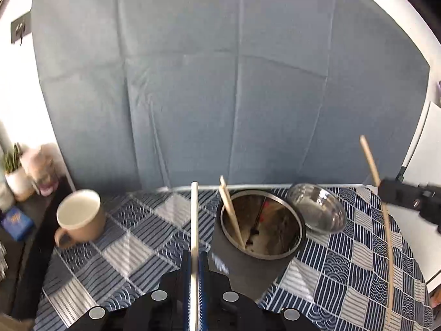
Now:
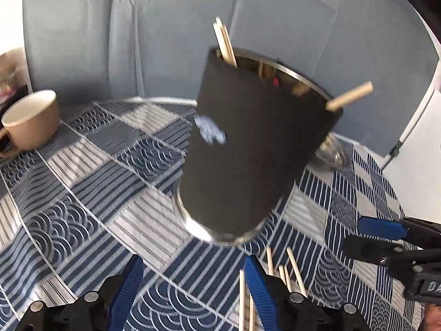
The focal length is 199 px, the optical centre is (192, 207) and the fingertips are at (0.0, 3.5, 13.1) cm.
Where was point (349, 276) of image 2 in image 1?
[335, 321]
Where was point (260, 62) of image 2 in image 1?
[254, 195]
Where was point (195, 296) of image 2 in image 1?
out of view
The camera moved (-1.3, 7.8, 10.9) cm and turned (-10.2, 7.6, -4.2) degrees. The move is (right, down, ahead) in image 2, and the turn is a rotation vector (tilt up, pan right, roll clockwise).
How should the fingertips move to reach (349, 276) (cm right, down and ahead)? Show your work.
Same point in image 1: (335, 321)
Lens distortion: too large to triangulate
Estimated depth ~ 20.6 cm
Right of the camera ~ 22.6 cm
Down from the camera ~ 9.9 cm
From the fingertips = (right, down, depth) - fingertips = (22.6, 9.9, 20.6) - (0.0, 3.5, 13.1) = (22.6, 6.4, 7.5) cm
Would the fingertips close on that exact spot? no
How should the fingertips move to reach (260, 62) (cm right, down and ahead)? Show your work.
Same point in image 1: (254, 195)
Lens distortion: too large to triangulate
Estimated depth ~ 13.8 cm
Right of the camera ~ 6.3 cm
Down from the camera ~ -13.3 cm
From the fingertips = (right, down, depth) - fingertips = (6.3, -13.3, 13.8) - (0.0, 3.5, 13.1) = (6.3, -16.8, 0.7) cm
Would the fingertips close on that exact spot? no
